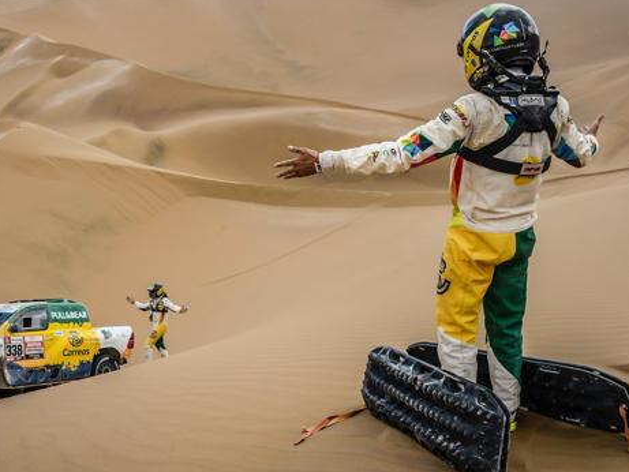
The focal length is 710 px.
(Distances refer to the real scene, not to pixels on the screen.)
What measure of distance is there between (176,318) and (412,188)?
844cm

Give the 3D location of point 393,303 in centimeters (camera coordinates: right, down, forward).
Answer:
(91, 78, 823)

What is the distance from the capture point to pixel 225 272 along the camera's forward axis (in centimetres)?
1472

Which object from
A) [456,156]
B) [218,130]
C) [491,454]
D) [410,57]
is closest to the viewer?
[491,454]

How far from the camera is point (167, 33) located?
43247 millimetres

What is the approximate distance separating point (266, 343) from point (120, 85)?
2170cm

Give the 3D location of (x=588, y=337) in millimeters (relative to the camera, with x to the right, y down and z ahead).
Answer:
(2159, 801, 5674)

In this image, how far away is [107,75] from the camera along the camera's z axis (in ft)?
90.8

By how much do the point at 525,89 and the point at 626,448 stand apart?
1982 mm

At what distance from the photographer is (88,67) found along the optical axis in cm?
2890

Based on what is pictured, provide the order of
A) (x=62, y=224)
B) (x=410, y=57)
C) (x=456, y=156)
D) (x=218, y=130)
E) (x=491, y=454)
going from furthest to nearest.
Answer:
(x=410, y=57) > (x=218, y=130) > (x=62, y=224) > (x=456, y=156) > (x=491, y=454)

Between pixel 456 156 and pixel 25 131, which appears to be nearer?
pixel 456 156

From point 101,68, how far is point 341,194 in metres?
15.0

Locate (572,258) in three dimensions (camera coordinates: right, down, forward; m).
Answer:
(2.98, 0.26, 8.33)

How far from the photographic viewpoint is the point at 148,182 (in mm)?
17075

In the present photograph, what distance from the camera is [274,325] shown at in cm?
876

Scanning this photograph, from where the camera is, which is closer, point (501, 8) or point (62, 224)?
point (501, 8)

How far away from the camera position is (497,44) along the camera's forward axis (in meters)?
3.86

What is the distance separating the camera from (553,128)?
3.95 m

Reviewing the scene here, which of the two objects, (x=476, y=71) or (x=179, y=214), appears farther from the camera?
(x=179, y=214)

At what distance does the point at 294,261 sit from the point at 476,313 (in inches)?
416

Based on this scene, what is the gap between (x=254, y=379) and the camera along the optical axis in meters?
5.70

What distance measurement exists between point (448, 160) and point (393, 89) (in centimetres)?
1591
